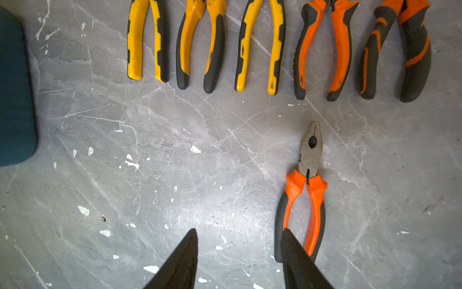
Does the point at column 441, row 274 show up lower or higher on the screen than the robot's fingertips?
lower
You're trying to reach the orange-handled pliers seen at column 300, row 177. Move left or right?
right
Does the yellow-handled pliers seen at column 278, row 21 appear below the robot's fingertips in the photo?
no
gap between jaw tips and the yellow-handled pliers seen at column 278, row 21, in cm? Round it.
20 centimetres
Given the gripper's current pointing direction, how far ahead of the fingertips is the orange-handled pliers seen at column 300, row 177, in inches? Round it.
3 inches
